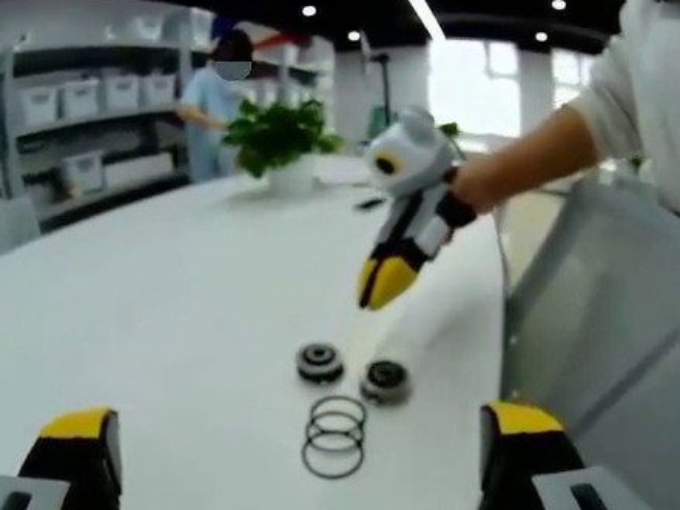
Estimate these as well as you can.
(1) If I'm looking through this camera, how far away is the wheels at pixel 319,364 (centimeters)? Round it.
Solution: 27
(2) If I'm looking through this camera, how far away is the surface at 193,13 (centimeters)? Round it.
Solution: 203
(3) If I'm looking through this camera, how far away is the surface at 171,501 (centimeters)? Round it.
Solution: 15
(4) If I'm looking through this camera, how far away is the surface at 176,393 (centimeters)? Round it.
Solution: 25
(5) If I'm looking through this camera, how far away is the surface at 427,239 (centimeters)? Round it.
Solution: 28
